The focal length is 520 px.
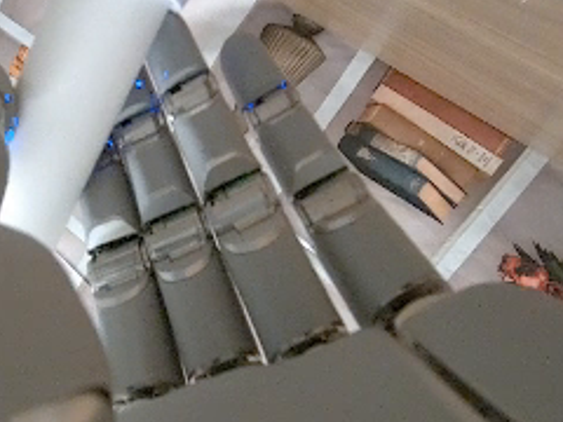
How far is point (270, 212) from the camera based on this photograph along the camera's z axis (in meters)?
0.120

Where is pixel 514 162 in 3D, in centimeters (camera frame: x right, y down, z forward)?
(19.3, -3.7, 52.4)

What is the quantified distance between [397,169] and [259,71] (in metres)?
0.415

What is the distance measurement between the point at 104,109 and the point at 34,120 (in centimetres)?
1.7

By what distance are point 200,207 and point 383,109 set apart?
17.75 inches

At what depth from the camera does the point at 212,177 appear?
4.82 inches

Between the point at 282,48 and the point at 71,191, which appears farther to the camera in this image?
the point at 282,48

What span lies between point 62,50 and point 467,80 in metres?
0.395

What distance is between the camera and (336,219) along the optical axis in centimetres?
12.0

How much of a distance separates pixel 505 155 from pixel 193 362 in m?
0.472

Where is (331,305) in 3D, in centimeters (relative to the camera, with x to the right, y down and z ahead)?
(0.9, 1.7, 10.8)

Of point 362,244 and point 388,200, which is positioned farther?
point 388,200

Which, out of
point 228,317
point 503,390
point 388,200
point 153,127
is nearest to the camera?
point 503,390

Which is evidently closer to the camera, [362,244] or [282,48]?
[362,244]

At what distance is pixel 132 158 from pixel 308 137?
0.144ft

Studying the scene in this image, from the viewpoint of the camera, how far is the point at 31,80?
116mm

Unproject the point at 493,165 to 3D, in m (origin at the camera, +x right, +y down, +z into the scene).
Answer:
(0.178, -0.035, 0.526)

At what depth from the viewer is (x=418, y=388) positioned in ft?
0.222

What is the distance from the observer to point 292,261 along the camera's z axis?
4.46 inches

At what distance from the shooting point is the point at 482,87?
1.485ft

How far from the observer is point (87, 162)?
125 millimetres

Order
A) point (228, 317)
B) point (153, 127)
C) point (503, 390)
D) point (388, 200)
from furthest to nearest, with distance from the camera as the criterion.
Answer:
point (388, 200), point (153, 127), point (228, 317), point (503, 390)

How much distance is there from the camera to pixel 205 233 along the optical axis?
0.122 m
